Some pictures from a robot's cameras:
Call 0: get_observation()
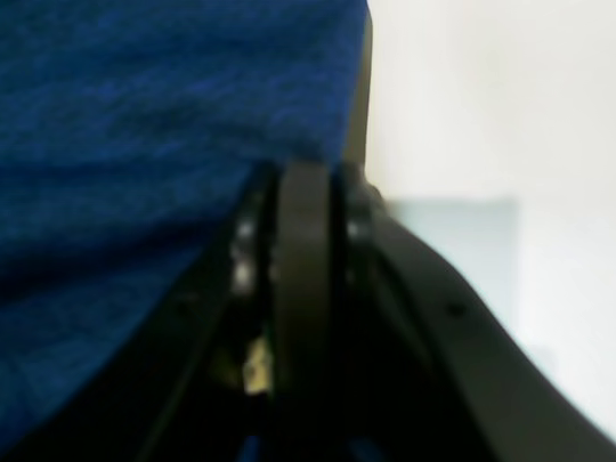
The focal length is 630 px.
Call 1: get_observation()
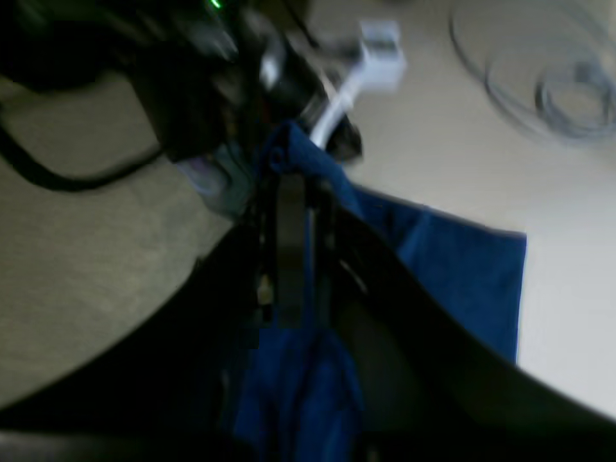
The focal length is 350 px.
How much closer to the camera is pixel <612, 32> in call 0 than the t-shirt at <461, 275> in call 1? 18.3 centimetres
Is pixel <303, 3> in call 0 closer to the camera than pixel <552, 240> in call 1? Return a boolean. true
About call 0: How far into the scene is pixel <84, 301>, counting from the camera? about 13.4 centimetres
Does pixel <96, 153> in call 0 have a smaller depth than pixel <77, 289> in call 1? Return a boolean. true
